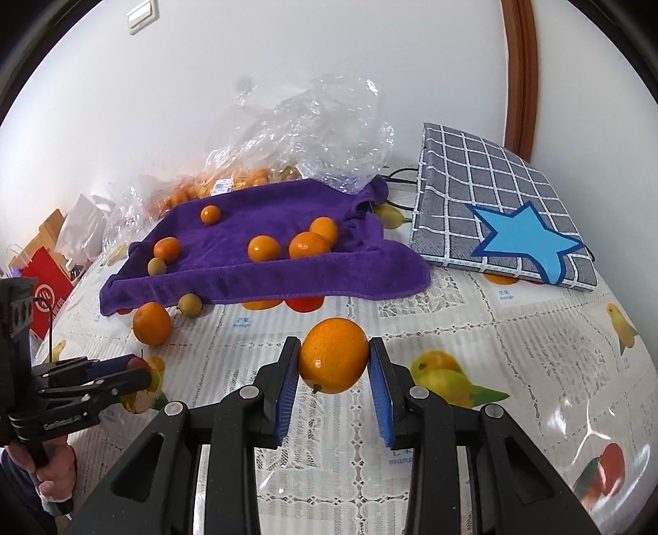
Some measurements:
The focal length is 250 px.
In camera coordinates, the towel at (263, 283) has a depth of 22.6 centimeters.
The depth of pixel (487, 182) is 30.7 centimeters.
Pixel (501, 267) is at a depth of 20.8 centimeters.
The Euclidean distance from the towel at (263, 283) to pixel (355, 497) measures 18.7 centimeters.
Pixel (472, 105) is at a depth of 39.8 centimeters.
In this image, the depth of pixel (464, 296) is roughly 20.8 centimeters.
